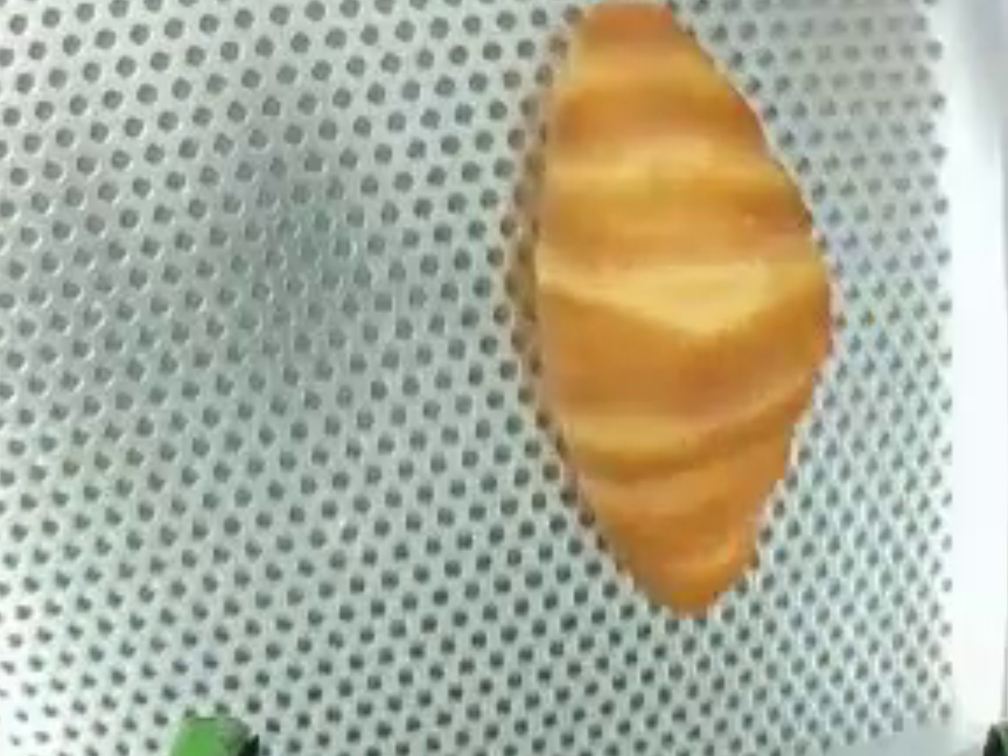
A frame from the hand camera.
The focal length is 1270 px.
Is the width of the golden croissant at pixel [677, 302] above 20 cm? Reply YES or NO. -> NO
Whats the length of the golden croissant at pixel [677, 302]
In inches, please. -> roughly 5.6 in
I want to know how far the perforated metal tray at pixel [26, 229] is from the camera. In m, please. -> roughly 0.272 m
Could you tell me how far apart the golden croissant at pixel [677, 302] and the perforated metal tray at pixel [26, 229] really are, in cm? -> roughly 15.2 cm
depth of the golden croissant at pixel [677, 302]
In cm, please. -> roughly 26.7 cm
